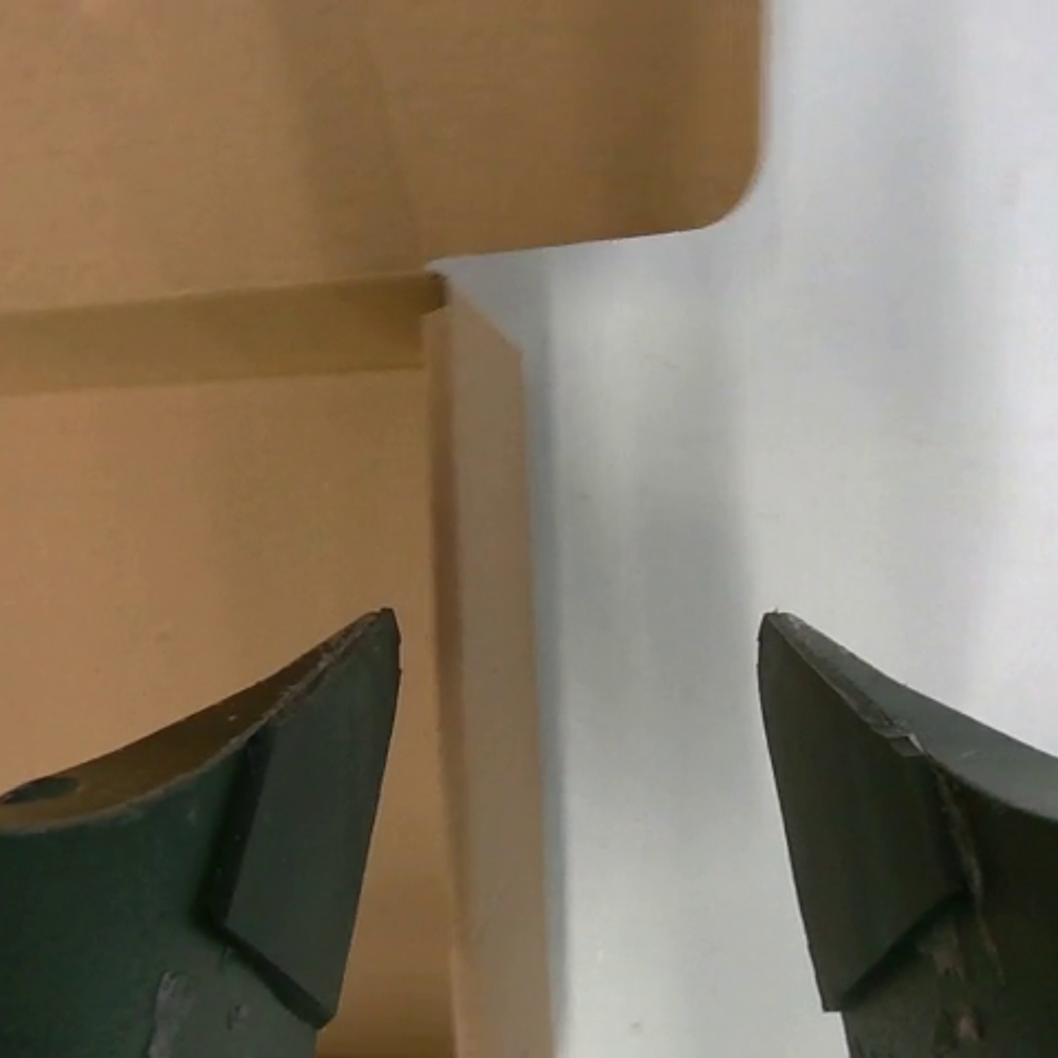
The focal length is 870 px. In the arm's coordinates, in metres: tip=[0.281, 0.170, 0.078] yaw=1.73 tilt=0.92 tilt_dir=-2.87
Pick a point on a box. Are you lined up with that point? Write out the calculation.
Box: pixel (192, 424)
Spot straight below the gripper: (618, 610)
Gap right in the picture: about -0.108 m
Gap up in the picture: about 0.048 m
Picture right, in the arm's axes = (cos(yaw), sin(yaw)) = (cos(1.73), sin(1.73)) = (-0.159, 0.987)
Picture up, in the arm's axes = (-sin(yaw), cos(yaw)) = (-0.987, -0.159)
Move = gap right * picture right + gap up * picture up = -0.108 * (-0.159, 0.987) + 0.048 * (-0.987, -0.159) = (-0.030, -0.114) m
Target = tip + move = (0.281, 0.170) + (-0.030, -0.114) = (0.251, 0.056) m
Length of the move = sqrt((-0.030)^2 + (-0.114)^2) = 0.118 m
Lined up (within 0.02 m)? 0.118 >= 0.02, so no
